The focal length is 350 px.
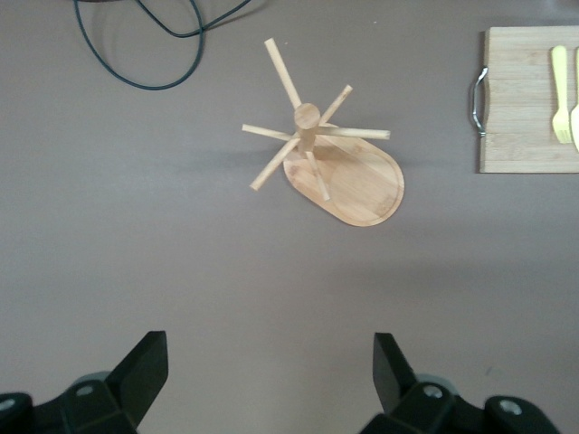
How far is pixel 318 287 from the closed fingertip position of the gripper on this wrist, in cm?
47.3

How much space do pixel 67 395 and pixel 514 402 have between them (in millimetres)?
129

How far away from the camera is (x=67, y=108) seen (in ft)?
2.027

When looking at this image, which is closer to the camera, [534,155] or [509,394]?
[534,155]

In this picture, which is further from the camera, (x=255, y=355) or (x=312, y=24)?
(x=255, y=355)

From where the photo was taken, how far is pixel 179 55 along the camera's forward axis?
607 millimetres

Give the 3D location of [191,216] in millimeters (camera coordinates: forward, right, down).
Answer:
(627, -181, -8)

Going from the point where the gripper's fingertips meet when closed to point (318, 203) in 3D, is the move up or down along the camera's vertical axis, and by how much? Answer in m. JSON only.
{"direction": "up", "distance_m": 0.092}

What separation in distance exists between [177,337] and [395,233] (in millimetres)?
439

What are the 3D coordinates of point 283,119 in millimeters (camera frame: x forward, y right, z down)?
(611, -15, -176)

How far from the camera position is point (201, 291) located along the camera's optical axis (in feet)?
2.087

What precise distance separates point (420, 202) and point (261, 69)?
1.191ft

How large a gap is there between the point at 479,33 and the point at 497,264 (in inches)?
15.76

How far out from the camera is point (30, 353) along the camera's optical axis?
2.138ft

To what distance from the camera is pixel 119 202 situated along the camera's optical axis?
628mm

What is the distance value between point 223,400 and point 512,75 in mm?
767

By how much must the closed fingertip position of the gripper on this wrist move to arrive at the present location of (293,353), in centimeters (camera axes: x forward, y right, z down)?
(47.6, 1.2, 18.0)

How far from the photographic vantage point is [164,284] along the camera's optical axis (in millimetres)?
637

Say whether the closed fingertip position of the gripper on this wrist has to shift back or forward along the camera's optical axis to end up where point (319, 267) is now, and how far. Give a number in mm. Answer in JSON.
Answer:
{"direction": "forward", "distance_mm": 463}

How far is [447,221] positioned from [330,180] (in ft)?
0.719

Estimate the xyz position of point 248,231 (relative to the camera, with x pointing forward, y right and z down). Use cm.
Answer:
(62.6, -7.9, 1.8)

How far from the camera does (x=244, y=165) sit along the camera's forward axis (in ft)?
2.028

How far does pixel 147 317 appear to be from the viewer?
0.642 metres

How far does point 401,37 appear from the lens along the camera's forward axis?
0.596m
